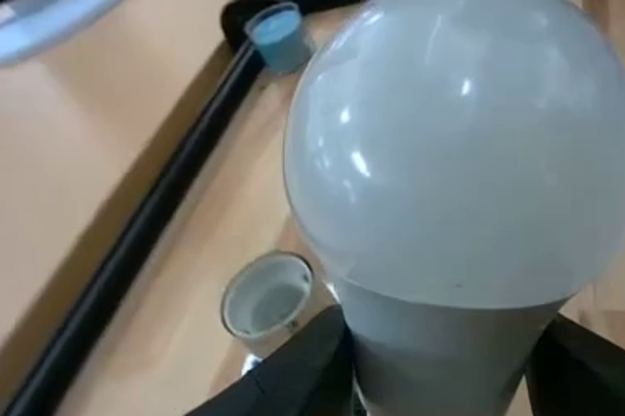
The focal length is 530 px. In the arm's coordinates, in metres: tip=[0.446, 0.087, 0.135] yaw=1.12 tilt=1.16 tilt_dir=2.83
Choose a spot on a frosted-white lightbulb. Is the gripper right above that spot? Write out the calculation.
Frosted-white lightbulb: at (461, 152)
Where the gripper would land: (440, 329)
Offset right in the picture ≈ 0.016 m
Offset up in the picture ≈ -0.011 m, after correcting for the viewing angle (in raw pixels, the point is above the landing spot)
Picture right, in the arm's axes = (cos(yaw), sin(yaw)) = (cos(1.12), sin(1.12)) = (0.436, 0.900)
Picture up, in the arm's axes = (-sin(yaw), cos(yaw)) = (-0.900, 0.436)
Move = offset right * picture right + offset up * picture up = 0.016 * (0.436, 0.900) + (-0.011) * (-0.900, 0.436) = (0.017, 0.010) m
Goal = tip + move = (0.446, 0.087) + (0.017, 0.010) = (0.463, 0.097) m
Distance to move = sqrt(0.017^2 + 0.010^2) = 0.01972 m
Lined up (within 0.02 m)? 0.01972 < 0.02, so yes
